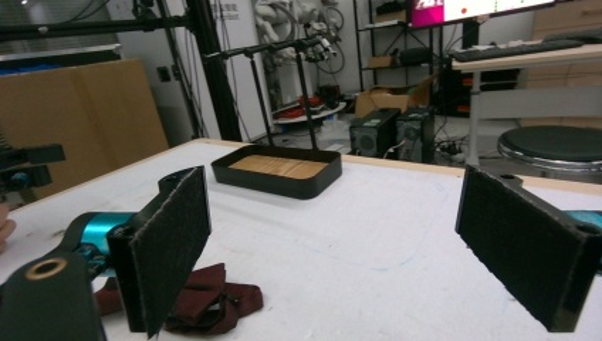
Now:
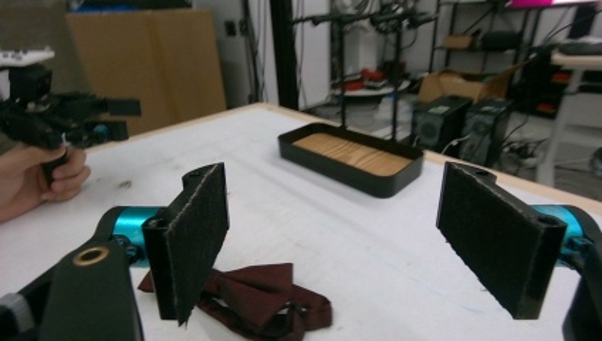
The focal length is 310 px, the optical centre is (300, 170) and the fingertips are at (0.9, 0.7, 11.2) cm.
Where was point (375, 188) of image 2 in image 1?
[300, 191]
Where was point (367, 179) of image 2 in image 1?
[291, 185]
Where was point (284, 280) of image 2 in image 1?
[216, 277]
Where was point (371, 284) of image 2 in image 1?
[297, 269]
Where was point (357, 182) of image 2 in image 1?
[284, 190]
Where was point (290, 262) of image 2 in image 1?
[222, 262]
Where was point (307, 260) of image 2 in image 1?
[241, 262]
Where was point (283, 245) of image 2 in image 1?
[219, 253]
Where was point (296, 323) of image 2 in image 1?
[228, 310]
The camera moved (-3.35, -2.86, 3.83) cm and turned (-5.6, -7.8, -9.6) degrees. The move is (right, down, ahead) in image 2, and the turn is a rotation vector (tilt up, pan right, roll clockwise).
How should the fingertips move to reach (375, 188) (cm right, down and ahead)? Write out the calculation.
Match in image 1: (300, 191)
Lens distortion: small
Corrected for the turn = (300, 191) rotated by (5.6, 7.8, 9.6) degrees = (341, 164)
Shift in x = 341 − 375 = -34 px
Pixels from centre = 341 − 300 = 41 px
Depth = (focal length × move right − pixels from centre × move ahead) ÷ shift = (310 × (-3.35) − 41 × 3.83) ÷ (-34) = (-1038.5 − 157.03) ÷ (-34) = -1195.53 ÷ (-34) = 35.2 cm
Right of the camera = (x − centre x) × depth ÷ focal length = (375 − 300) × 35.2 ÷ 310 = 8.5 cm
Down from the camera = (y − centre y) × depth ÷ focal length = (188 − 170) × 35.2 ÷ 310 = 2.0 cm
From the fingertips = (right, down, depth) − fingertips = (8.5, 2.0, 35.2) − (0.9, 0.7, 11.2) = (7.6, 1.3, 24.0) cm
Between the fingers? no
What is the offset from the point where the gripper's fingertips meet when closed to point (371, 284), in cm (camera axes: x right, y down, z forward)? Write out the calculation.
Match in image 1: (297, 269)
Lens distortion: small
Corrected for the turn = (297, 269) rotated by (5.6, 7.8, 9.6) degrees = (325, 239)
Shift in x = 325 − 371 = -46 px
Pixels from centre = 325 − 300 = 25 px
Depth = (focal length × move right − pixels from centre × move ahead) ÷ shift = (310 × (-3.35) − 25 × 3.83) ÷ (-46) = (-1038.5 − 95.75) ÷ (-46) = -1134.25 ÷ (-46) = 24.7 cm
Right of the camera = (x − centre x) × depth ÷ focal length = (371 − 300) × 24.7 ÷ 310 = 5.7 cm
Down from the camera = (y − centre y) × depth ÷ focal length = (284 − 170) × 24.7 ÷ 310 = 9.1 cm
From the fingertips = (right, down, depth) − fingertips = (5.7, 9.1, 24.7) − (0.9, 0.7, 11.2) = (4.8, 8.4, 13.5) cm
Between the fingers? no
